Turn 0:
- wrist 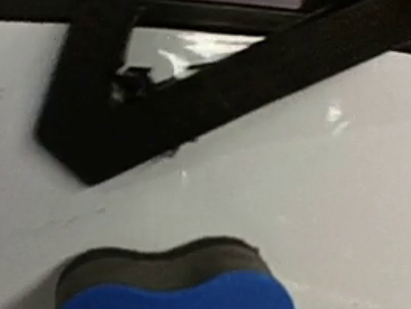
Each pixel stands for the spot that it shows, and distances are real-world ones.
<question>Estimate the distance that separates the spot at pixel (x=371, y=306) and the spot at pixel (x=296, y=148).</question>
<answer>1.5 in</answer>
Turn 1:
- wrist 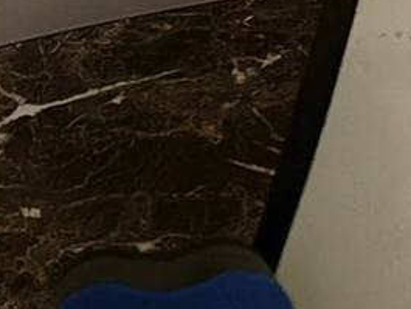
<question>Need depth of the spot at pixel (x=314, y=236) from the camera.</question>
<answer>3.9 in</answer>
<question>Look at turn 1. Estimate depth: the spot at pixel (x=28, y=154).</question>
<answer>11.3 in</answer>
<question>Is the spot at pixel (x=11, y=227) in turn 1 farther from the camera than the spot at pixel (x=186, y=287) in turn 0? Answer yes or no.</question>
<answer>yes</answer>
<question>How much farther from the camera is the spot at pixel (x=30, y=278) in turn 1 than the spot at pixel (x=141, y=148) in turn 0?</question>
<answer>5.5 in</answer>
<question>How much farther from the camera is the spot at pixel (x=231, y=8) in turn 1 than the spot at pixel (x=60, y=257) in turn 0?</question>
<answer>11.9 in</answer>
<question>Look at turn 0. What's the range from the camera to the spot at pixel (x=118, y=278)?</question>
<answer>3.1 in</answer>
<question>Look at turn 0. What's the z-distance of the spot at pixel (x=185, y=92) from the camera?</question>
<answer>3.4 in</answer>
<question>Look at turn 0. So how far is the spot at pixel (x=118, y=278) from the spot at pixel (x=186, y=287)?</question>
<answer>0.4 in</answer>
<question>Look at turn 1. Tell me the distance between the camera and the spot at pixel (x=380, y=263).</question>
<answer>3.6 in</answer>
